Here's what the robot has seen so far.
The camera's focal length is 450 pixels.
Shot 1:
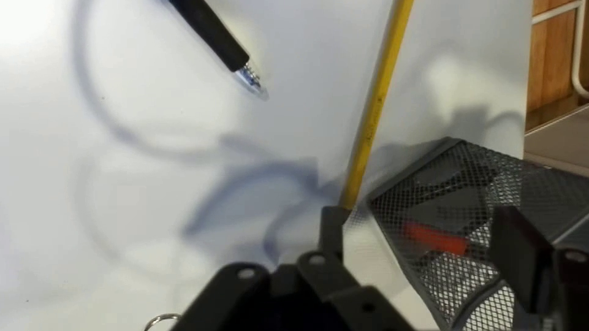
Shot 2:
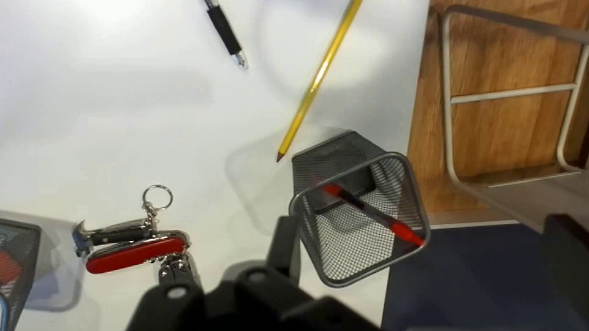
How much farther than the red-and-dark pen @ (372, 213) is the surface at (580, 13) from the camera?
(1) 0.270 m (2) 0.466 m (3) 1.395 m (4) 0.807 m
4

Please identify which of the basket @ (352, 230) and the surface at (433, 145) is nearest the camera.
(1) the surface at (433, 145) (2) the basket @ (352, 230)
2

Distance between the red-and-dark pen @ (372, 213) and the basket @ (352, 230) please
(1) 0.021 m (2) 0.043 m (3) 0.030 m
2

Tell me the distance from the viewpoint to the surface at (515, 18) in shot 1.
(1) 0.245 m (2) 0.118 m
1

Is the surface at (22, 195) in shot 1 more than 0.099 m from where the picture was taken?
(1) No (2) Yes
2

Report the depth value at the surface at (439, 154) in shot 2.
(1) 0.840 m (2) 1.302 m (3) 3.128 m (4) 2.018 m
2

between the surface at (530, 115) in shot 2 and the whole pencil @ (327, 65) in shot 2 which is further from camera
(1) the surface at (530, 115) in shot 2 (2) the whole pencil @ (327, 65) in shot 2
1

